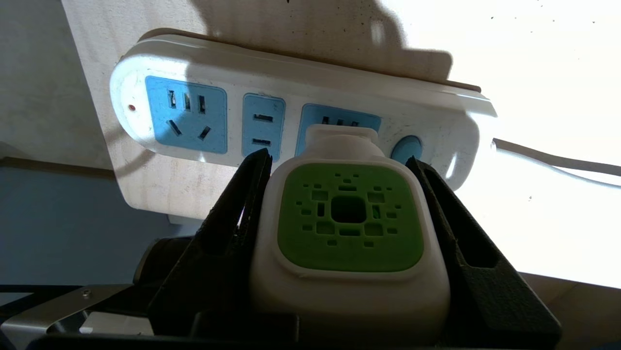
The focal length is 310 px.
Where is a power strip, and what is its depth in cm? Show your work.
Location: (214, 100)
Endpoints: (110, 83), (480, 153)
Size in pixels = sqrt((480 - 110)^2 + (153 - 83)^2) = 377 px
Physical size: about 19.1 cm
Depth = focal length * physical size / size in pixels = 310 * 19.1 / 377 = 15.7 cm
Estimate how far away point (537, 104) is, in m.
0.160
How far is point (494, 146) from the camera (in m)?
0.175
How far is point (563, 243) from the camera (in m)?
0.217
